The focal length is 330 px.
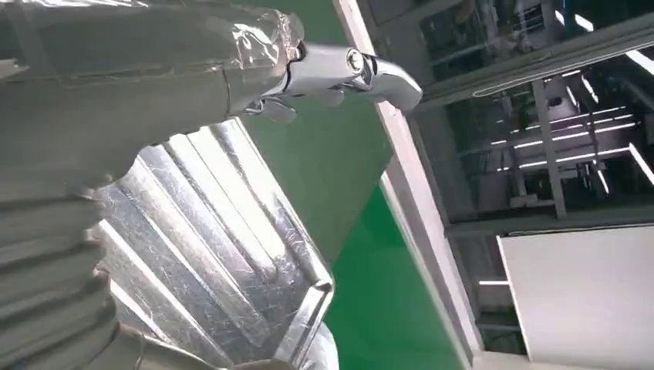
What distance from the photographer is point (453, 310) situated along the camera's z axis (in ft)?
10.63

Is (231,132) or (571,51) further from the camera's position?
(571,51)

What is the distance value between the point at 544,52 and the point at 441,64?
0.65 meters

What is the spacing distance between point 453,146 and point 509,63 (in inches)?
29.31

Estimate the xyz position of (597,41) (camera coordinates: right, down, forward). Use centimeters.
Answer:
(159.0, -87.1, 195.5)

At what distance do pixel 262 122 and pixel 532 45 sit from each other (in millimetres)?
2362

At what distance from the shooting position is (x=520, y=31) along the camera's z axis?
214.6cm

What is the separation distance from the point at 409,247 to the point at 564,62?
1916 mm

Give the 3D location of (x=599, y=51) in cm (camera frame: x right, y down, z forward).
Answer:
(161.4, -81.6, 196.8)

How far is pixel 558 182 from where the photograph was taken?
2.51 meters

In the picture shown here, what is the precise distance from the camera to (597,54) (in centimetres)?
197.0

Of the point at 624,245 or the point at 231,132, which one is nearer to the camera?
the point at 231,132

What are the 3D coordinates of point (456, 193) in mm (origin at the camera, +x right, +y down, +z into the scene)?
(1115, 67, 2945)

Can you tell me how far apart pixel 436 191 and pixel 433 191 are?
27 millimetres

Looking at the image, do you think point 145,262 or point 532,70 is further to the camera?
point 532,70

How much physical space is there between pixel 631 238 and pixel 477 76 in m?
1.55

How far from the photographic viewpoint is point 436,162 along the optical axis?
9.418 ft

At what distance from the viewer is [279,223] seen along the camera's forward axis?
1.092 feet

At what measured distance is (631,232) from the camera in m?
2.25

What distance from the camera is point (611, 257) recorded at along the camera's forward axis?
2376mm

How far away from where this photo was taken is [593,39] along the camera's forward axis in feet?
6.41
